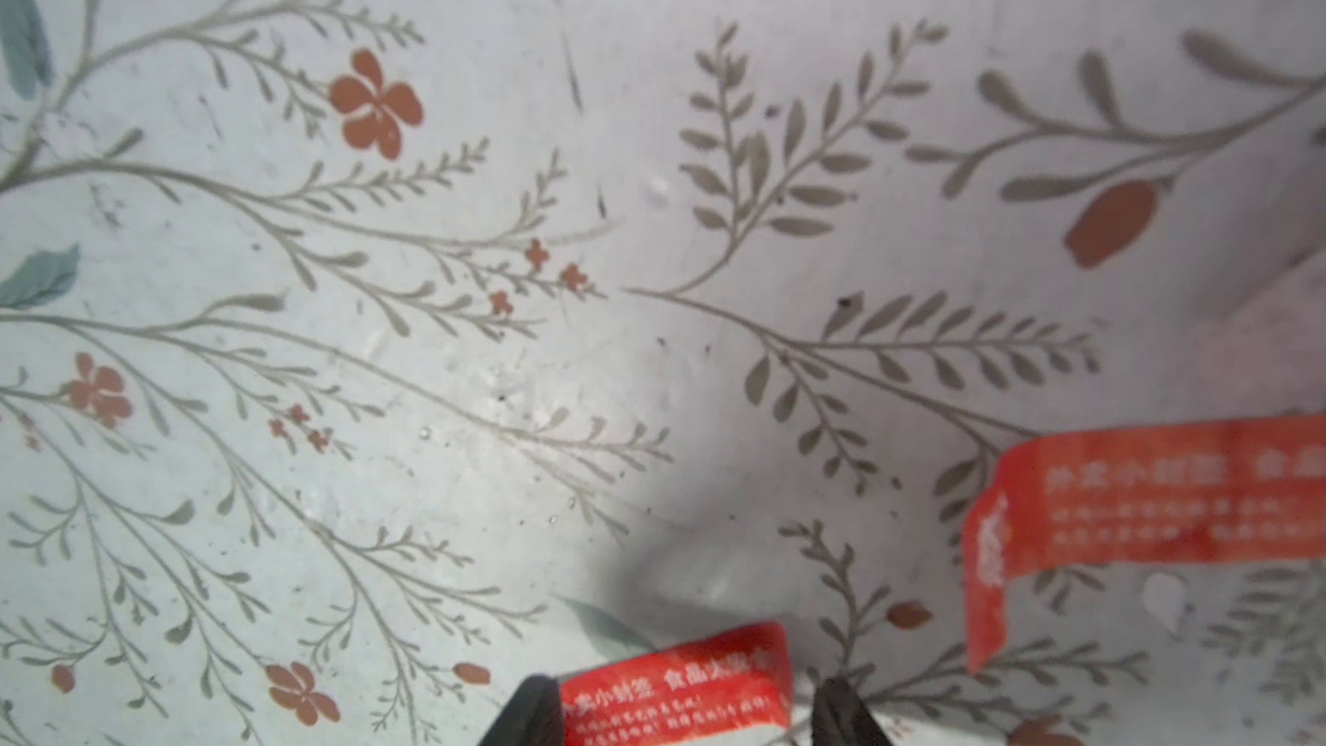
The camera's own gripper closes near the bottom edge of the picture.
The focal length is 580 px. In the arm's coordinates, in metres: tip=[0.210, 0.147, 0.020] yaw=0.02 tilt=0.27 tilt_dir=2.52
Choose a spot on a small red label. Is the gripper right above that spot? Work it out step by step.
Small red label: at (669, 706)
Where the gripper would land: (702, 660)
Offset right in the image ≈ -0.006 m
Offset up in the image ≈ -0.012 m
Image right, in the arm's axes = (cos(yaw), sin(yaw)) = (cos(0.02), sin(0.02)) = (1.000, 0.020)
Image up, in the arm's axes = (-sin(yaw), cos(yaw)) = (-0.020, 1.000)
Move = offset right × image right + offset up × image up = -0.006 × (1.000, 0.020) + (-0.012) × (-0.020, 1.000) = (-0.006, -0.012) m
New position = tip + move = (0.210, 0.147) + (-0.006, -0.012) = (0.204, 0.135) m
Length of the move = √((-0.006)² + (-0.012)²) = 0.013 m
Lined up (within 0.02 m)? 0.013 < 0.02, so yes
